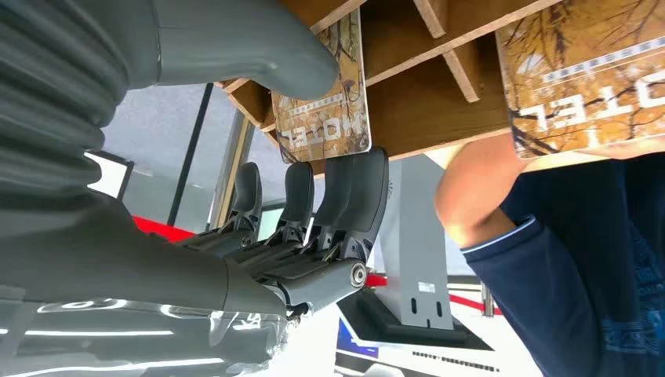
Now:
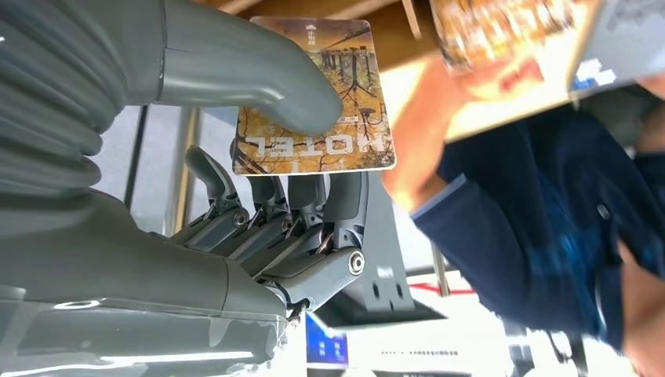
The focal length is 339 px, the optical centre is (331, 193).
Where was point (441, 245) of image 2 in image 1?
[493, 291]
